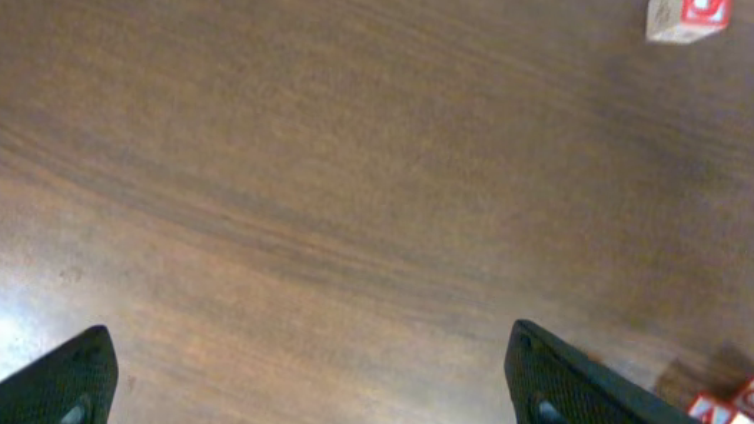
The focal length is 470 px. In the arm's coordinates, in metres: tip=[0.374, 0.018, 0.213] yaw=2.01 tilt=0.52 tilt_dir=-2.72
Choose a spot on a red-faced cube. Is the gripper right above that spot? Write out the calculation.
Red-faced cube: at (690, 9)
Spot straight below the gripper: (308, 254)
Offset right in the picture: about 0.242 m
Offset up in the picture: about 0.159 m
Picture right, in the arm's axes = (cos(yaw), sin(yaw)) = (cos(2.01), sin(2.01)) = (-0.425, 0.905)
Picture up, in the arm's axes = (-sin(yaw), cos(yaw)) = (-0.905, -0.425)
Move = offset right * picture right + offset up * picture up = 0.242 * (-0.425, 0.905) + 0.159 * (-0.905, -0.425) = (-0.247, 0.151) m
New position = tip + move = (0.374, 0.018) + (-0.247, 0.151) = (0.127, 0.169) m
Distance to move = sqrt((-0.247)^2 + 0.151^2) = 0.289 m
Lined up (within 0.02 m)? 0.289 >= 0.02, so no
